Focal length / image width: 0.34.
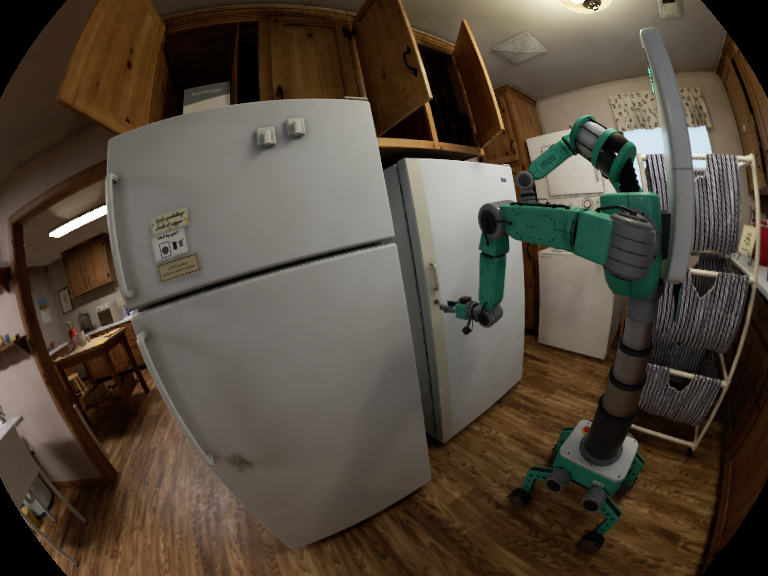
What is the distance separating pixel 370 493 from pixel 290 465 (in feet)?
1.358

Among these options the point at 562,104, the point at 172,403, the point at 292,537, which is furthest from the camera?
the point at 562,104

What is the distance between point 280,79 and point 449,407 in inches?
66.10

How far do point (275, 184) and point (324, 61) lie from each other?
2.404ft

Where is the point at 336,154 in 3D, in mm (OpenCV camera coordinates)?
(-128, -359, 623)

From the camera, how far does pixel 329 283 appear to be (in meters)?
0.660

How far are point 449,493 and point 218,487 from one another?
1403 mm

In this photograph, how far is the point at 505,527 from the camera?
2.288ft

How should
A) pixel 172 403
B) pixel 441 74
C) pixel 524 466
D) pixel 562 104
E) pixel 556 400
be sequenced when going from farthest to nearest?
1. pixel 562 104
2. pixel 556 400
3. pixel 441 74
4. pixel 524 466
5. pixel 172 403

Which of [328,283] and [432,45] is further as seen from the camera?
[432,45]

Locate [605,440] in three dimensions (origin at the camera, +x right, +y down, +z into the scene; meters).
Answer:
(0.749, 0.515, 0.531)

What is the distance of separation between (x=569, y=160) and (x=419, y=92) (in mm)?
1623

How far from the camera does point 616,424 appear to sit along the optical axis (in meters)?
0.501

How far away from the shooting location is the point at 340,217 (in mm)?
654

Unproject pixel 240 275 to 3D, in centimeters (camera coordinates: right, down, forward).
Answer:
(-33.9, -3.0, 54.5)

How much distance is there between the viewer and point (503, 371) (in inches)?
57.45

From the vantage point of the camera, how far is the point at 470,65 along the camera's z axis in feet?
3.190

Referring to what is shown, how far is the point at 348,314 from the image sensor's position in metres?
0.698

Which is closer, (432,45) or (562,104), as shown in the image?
(432,45)

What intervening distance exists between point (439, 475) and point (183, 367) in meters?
1.294

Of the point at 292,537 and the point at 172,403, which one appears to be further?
the point at 292,537

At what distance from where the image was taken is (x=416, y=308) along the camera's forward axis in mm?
1132

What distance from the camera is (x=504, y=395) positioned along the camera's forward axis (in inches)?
63.52
